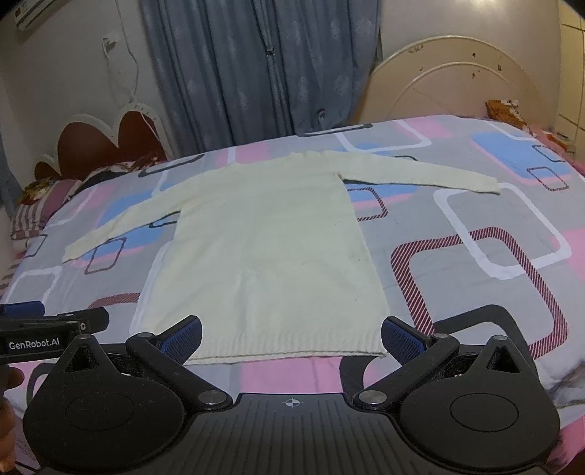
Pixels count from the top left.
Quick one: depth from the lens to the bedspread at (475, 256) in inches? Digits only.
14.7
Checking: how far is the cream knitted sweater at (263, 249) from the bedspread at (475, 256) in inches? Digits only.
14.2
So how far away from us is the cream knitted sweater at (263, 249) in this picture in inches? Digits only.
18.0
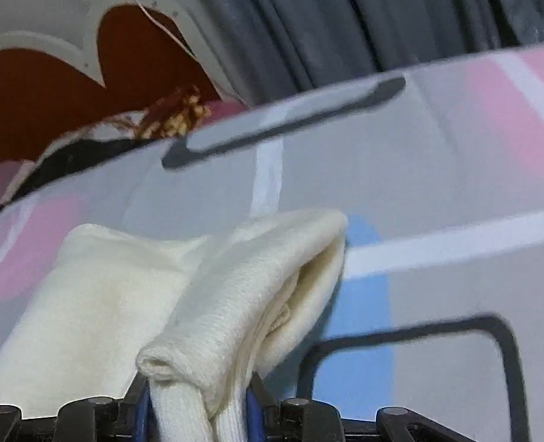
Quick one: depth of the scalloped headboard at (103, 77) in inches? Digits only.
50.6
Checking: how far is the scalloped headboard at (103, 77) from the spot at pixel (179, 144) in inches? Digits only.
40.2
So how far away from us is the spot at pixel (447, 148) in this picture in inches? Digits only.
10.7
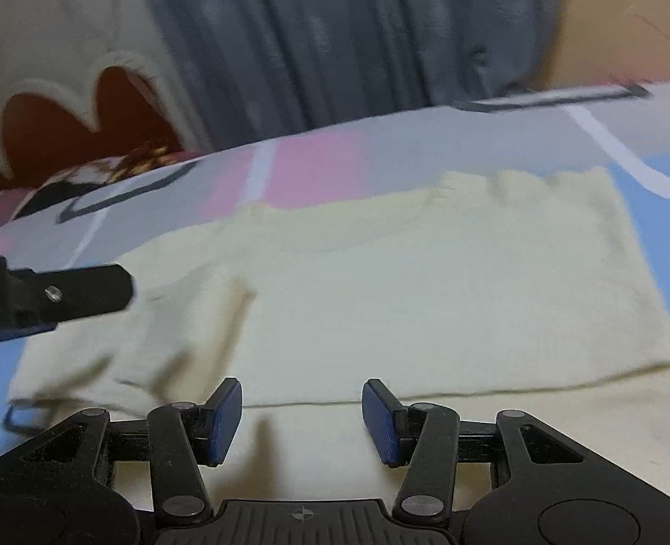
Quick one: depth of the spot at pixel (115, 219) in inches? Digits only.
16.8
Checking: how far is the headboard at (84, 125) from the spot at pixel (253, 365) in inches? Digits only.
61.4
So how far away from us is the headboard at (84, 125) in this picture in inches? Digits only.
51.0
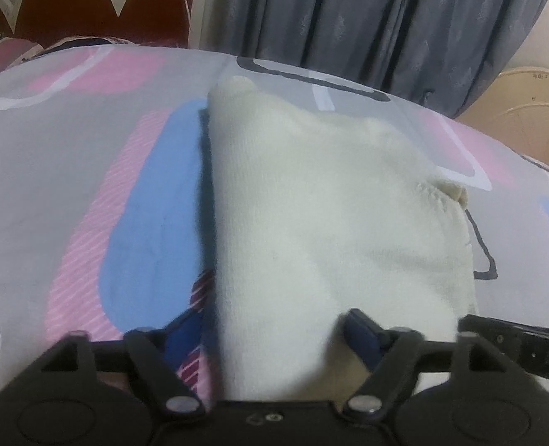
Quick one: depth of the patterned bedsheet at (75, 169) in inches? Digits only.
7.8
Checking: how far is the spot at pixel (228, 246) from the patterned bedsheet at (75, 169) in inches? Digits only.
5.9
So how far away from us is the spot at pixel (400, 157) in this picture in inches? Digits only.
9.2
